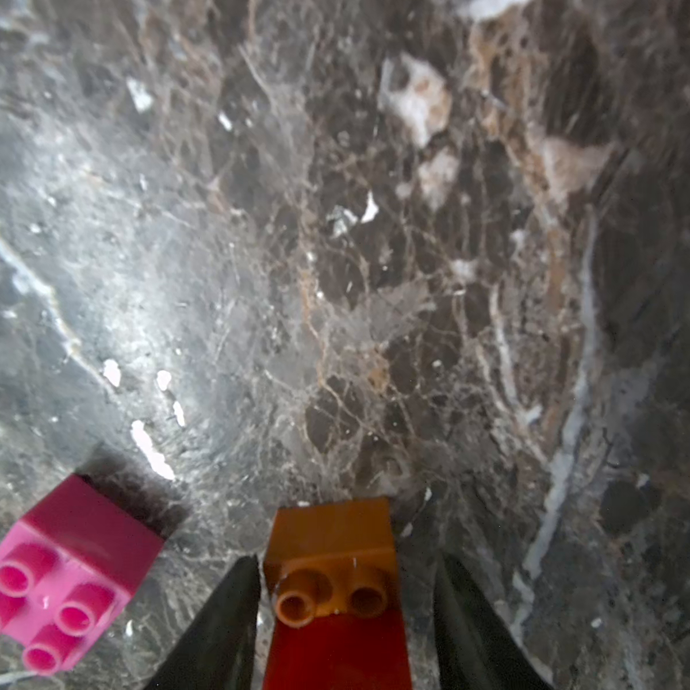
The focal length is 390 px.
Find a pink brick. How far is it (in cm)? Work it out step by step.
Pixel: (61, 578)
Edge pixels: (4, 539), (115, 618)
Size in the image = √((115 - 4)² + (618 - 539)²) = 136 px
Real size ≈ 3.1 cm
Distance = focal length × real size / size in the image = 390 × 3.1 / 136 = 8.9 cm
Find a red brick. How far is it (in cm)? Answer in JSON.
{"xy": [336, 650], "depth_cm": 8.6}
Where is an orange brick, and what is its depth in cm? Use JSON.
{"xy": [331, 538], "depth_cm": 9.5}
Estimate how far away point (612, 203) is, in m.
0.09
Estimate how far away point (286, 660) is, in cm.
8.5
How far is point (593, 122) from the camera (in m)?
0.08
